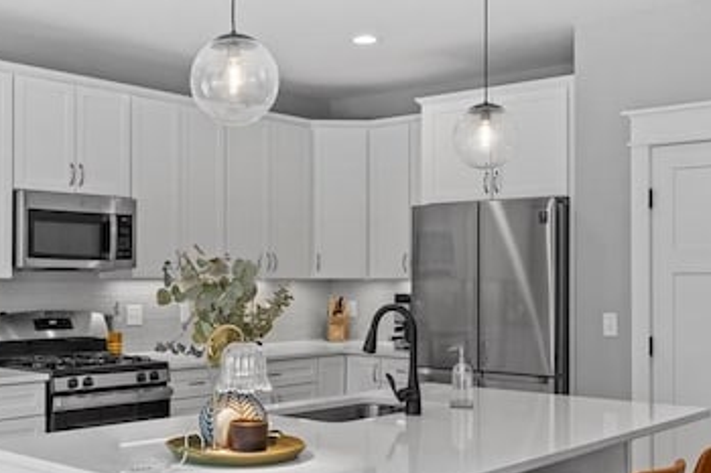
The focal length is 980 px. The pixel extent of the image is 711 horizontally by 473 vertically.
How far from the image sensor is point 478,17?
506 centimetres

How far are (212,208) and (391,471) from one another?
3726 mm

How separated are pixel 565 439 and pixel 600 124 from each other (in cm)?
262

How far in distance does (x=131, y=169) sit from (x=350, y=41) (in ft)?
4.64

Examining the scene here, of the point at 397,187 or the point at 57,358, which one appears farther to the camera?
the point at 397,187

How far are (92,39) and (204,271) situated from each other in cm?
307

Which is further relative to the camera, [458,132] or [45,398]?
[45,398]

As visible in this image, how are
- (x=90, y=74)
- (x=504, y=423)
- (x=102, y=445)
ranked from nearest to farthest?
(x=102, y=445) → (x=504, y=423) → (x=90, y=74)

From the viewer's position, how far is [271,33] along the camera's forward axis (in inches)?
208

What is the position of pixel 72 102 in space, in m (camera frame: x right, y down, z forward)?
(-1.50, -0.71, 5.10)

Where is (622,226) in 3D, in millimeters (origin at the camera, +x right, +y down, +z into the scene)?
(1332, -48, 5089)

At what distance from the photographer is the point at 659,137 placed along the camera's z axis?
492cm

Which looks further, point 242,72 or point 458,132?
point 458,132

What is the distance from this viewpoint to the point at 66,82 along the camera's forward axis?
507cm

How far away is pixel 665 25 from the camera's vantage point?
16.4 feet

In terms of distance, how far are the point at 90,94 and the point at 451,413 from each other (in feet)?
9.20

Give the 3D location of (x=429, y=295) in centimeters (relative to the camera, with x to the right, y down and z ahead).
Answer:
(41, 33, 554)

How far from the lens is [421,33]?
5371mm

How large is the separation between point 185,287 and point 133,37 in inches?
117

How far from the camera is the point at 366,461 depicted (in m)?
2.55

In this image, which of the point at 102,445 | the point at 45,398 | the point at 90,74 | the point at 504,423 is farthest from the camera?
the point at 90,74

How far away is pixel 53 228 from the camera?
16.2 feet

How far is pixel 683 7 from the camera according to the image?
4.93 meters
